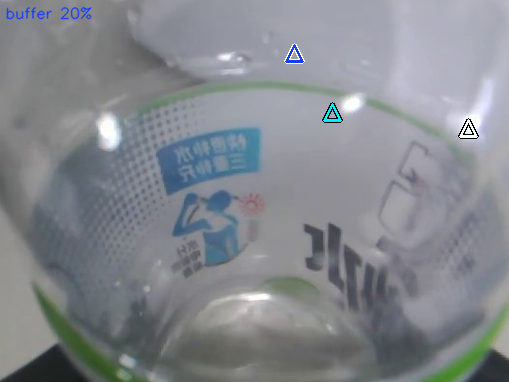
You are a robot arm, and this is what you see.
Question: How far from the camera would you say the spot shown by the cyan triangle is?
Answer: About 26.8 cm from the camera.

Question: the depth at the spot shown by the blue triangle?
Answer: That's 29.8 cm.

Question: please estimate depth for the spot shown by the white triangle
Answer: 26.6 cm from the camera.

